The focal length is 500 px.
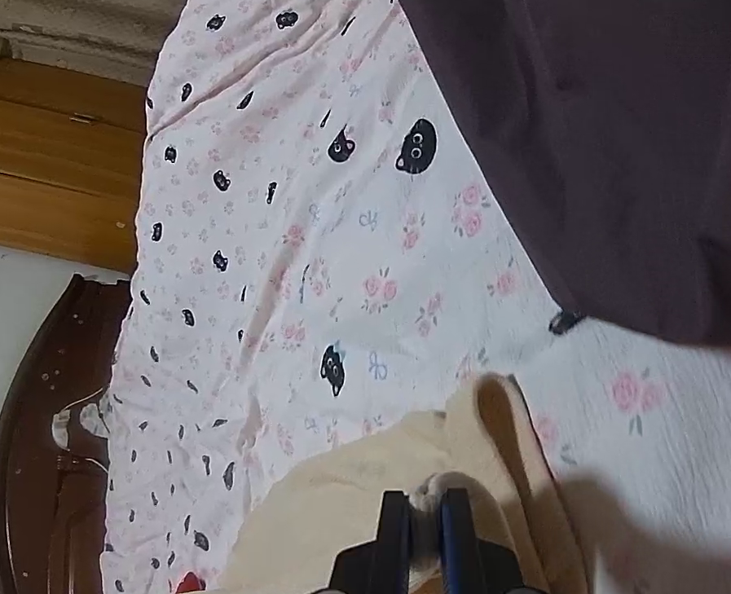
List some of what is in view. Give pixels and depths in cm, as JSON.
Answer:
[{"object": "knit", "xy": [354, 479], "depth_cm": 25.9}, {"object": "wooden cabinet", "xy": [28, 161], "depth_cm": 147.3}]

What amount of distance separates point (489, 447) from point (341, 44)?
0.520 metres

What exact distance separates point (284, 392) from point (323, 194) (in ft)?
0.535

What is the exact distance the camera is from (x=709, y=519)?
0.317 ft

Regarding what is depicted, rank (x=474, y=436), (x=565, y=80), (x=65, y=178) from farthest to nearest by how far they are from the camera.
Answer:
1. (x=65, y=178)
2. (x=474, y=436)
3. (x=565, y=80)

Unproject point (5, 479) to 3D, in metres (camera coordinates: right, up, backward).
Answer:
(-1.230, -0.536, -1.279)

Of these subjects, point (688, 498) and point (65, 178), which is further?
point (65, 178)

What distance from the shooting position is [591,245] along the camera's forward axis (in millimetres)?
109

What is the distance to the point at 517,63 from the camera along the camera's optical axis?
4.84 inches

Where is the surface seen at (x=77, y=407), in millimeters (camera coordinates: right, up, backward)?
(-997, -331, -1485)

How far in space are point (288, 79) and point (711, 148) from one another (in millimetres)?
622

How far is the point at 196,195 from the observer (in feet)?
2.478

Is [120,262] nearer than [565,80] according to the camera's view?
No

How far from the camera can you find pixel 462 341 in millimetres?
211

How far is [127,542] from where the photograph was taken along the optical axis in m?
1.030

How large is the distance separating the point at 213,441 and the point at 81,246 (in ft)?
5.098

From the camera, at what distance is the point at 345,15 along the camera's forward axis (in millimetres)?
550

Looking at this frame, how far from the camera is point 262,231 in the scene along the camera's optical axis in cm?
66.1
